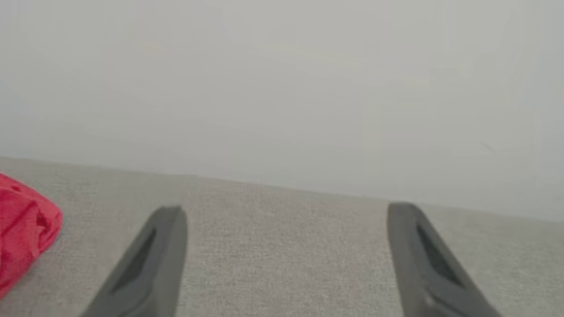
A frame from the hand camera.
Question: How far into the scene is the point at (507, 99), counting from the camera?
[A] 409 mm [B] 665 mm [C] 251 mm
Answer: B

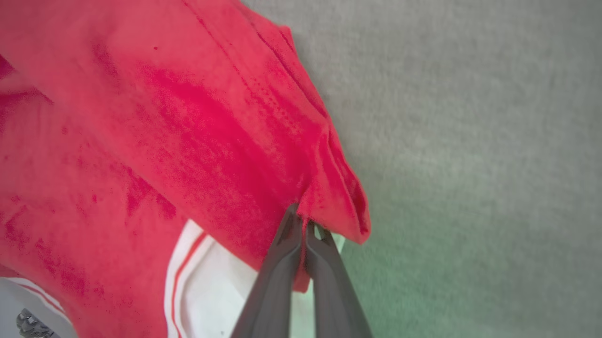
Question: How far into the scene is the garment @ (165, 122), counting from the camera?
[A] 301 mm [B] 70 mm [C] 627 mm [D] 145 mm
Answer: D

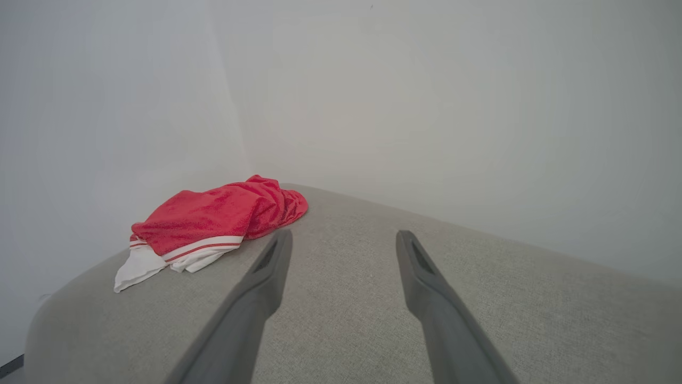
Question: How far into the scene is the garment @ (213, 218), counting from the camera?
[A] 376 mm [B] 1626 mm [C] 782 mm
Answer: A

